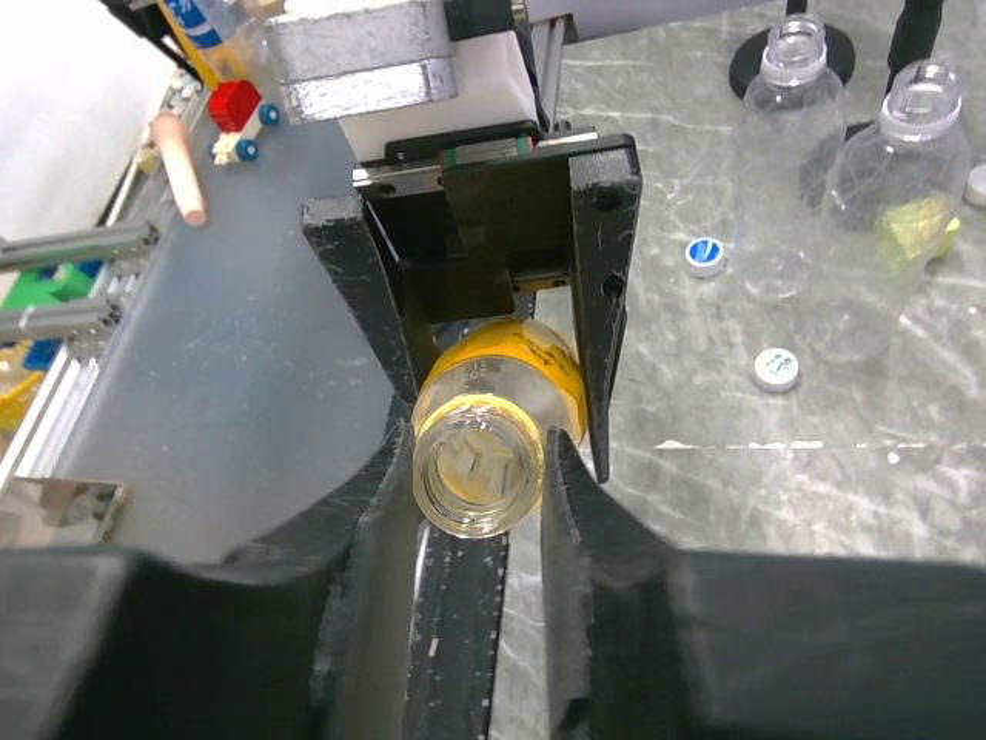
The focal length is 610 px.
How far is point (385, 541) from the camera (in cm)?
9.2
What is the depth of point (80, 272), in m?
0.778
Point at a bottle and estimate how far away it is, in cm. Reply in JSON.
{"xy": [504, 386], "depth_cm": 15.7}
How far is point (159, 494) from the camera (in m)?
0.556
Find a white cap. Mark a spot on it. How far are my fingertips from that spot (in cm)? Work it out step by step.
Where the fingertips would meet: pixel (482, 442), depth ≈ 14.9 cm
White cap: pixel (703, 255), depth ≈ 49.6 cm
Ahead = object depth - fingertip depth = 49.6 - 14.9 = 34.7 cm
Right of the fingertips ≈ 16.9 cm
Down from the fingertips ≈ -11.0 cm
Total distance = √(ahead² + right² + down²) = √(34.7² + 16.9² + (-11.0)²) = 40.1 cm
